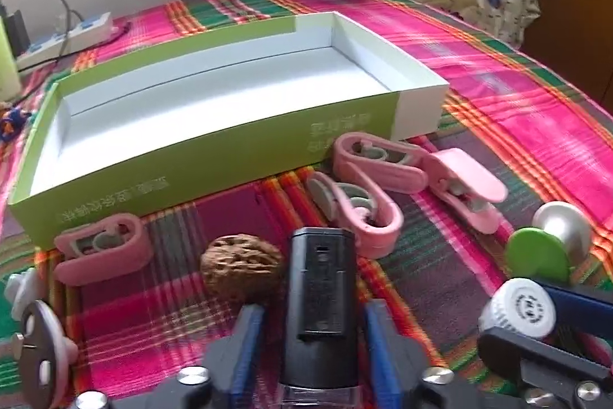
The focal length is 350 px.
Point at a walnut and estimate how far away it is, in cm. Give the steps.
Location: (240, 266)
Edge pixels: (200, 267), (283, 267)
Span in pixels = 283 - 200 = 83 px
True span ≈ 3.0 cm
Depth = focal length · true span / span in pixels = 350 · 3.0 / 83 = 12.7 cm
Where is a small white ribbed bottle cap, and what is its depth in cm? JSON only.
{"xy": [522, 307], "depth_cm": 10.8}
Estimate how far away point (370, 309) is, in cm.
10.9
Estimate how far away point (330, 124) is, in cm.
16.5
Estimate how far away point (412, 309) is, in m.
0.130
